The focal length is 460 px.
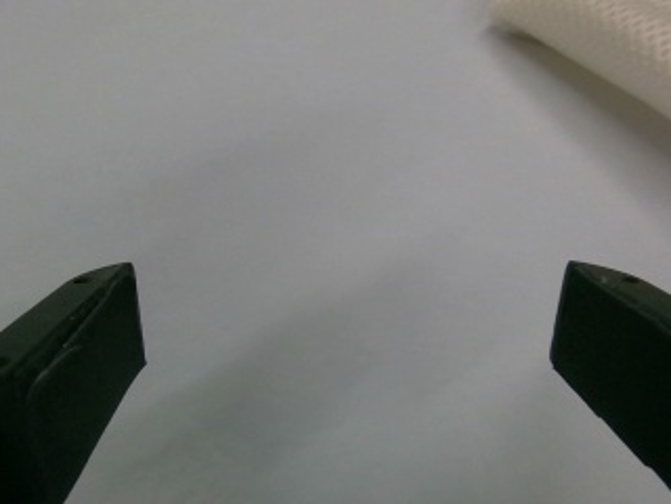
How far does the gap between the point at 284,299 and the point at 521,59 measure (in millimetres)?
177

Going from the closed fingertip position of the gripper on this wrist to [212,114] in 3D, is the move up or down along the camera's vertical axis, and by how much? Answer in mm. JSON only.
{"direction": "up", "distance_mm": 65}

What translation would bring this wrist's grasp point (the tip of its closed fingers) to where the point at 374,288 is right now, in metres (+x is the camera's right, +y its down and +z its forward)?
(0.012, 0.005, 0.047)

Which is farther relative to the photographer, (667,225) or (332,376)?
(667,225)

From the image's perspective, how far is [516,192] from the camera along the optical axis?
0.628 feet

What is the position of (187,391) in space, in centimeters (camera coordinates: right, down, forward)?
(-4.5, 4.2, 13.5)

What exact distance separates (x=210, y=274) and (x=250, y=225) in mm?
24

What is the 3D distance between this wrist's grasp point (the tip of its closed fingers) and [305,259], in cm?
5.0

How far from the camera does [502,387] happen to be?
0.494 feet

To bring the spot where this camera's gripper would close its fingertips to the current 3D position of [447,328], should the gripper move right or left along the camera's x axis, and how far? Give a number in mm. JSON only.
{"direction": "right", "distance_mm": 37}

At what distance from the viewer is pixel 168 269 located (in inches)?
6.00

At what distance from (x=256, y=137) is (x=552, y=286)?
0.417 ft

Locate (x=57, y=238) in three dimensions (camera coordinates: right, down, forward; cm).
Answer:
(-9.6, -0.5, 15.1)

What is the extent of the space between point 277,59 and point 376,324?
132mm

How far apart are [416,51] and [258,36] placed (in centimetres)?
7.7

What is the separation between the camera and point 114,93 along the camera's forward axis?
186 millimetres

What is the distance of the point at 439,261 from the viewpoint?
0.557 ft

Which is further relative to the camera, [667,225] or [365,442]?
[667,225]

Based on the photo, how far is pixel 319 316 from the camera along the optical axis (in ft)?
0.501

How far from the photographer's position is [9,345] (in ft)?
0.195

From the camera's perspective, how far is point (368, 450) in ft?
0.442

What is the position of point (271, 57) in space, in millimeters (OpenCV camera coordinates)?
(-30, -90, 210)

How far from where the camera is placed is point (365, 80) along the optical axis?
211 millimetres

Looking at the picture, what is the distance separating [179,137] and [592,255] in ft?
0.553

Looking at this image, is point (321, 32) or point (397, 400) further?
point (321, 32)
